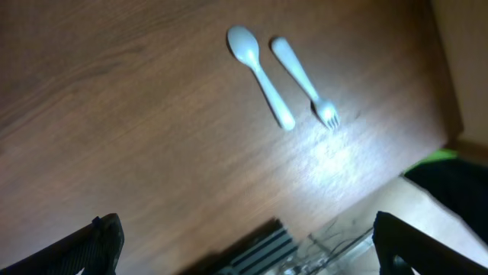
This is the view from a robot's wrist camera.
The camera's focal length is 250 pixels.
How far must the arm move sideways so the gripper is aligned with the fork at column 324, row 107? 11.7 centimeters to the right
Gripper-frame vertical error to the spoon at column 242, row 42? 5.0 centimeters up
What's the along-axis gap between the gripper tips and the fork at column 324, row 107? 27.0 centimeters
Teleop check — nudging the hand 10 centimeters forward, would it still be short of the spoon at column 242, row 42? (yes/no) yes
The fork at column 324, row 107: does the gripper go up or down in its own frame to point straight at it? down
